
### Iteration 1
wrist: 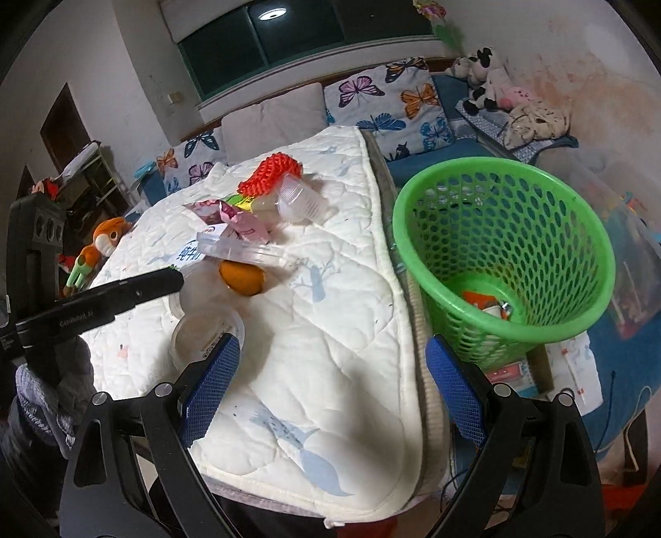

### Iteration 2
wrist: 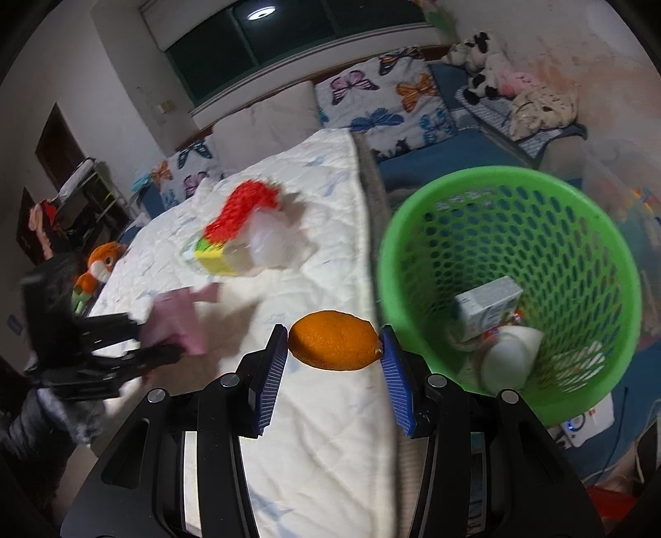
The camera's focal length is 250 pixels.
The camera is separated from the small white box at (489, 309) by 30.2cm.
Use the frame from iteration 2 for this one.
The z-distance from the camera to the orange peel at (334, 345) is 11.0cm.
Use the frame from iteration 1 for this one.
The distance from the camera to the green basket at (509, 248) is 35.5cm.
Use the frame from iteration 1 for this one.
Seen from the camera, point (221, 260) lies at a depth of 24.0cm.
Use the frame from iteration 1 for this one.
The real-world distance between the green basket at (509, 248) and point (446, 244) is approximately 11.8cm.
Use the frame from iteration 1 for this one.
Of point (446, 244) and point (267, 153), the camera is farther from point (267, 153).
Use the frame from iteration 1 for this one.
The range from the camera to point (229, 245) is 23.1cm.
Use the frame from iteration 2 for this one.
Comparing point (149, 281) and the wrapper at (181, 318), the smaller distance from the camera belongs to the wrapper at (181, 318).
